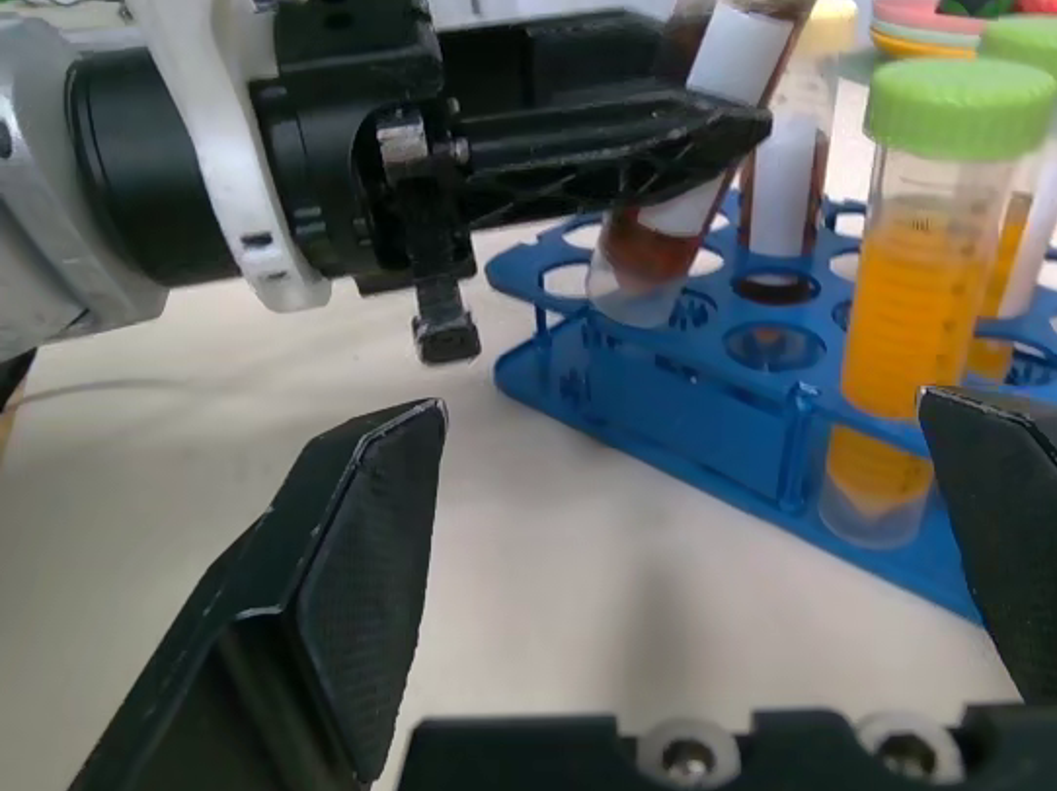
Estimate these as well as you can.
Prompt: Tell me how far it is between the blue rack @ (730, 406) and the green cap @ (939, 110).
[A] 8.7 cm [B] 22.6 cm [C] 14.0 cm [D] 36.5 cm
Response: [A]

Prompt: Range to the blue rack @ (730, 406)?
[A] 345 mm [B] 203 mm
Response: [B]

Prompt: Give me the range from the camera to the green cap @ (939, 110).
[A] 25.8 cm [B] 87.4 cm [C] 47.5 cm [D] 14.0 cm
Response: [D]

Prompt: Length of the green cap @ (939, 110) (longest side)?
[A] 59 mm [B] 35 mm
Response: [B]

